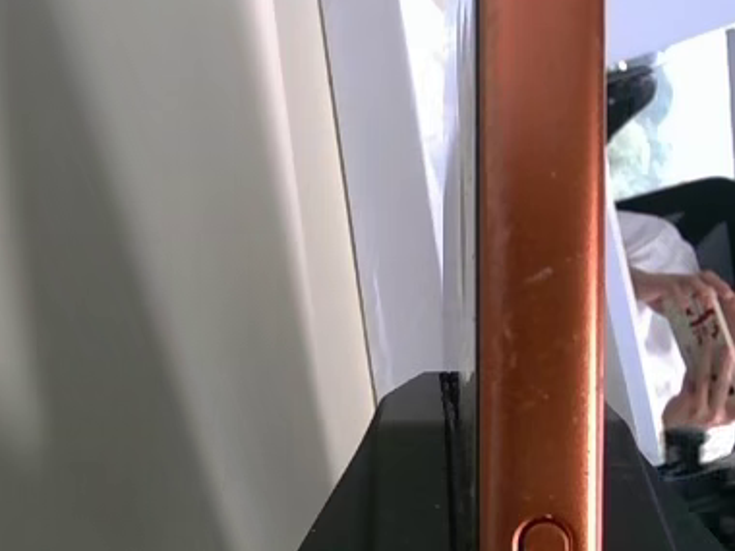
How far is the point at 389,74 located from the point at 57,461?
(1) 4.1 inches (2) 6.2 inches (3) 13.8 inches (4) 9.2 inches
2

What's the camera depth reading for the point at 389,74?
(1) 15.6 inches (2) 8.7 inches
2

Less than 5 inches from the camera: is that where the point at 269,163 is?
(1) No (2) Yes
1

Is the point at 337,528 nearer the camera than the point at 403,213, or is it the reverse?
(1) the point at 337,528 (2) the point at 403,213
1

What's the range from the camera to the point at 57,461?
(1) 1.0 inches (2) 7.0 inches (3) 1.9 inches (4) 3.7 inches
4

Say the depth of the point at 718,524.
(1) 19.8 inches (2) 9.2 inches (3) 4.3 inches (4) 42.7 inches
2

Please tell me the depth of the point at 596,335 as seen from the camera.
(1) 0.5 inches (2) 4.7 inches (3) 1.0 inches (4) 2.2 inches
4

